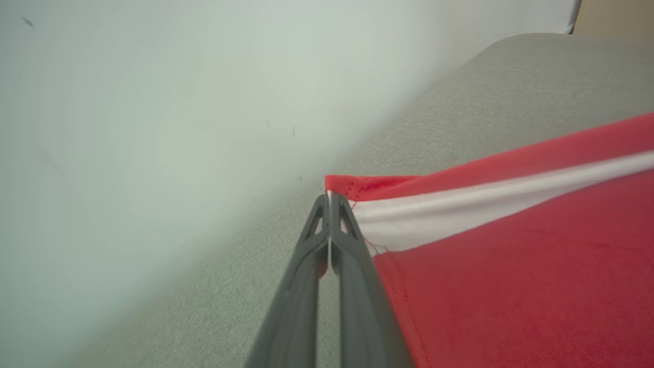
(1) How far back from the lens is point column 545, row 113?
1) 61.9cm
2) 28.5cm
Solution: 2) 28.5cm
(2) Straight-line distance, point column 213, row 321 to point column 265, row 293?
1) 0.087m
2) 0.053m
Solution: 2) 0.053m
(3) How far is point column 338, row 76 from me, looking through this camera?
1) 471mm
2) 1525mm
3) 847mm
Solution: 1) 471mm
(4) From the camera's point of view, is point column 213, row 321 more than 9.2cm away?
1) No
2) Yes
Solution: 2) Yes
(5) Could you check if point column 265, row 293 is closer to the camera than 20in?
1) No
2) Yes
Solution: 2) Yes
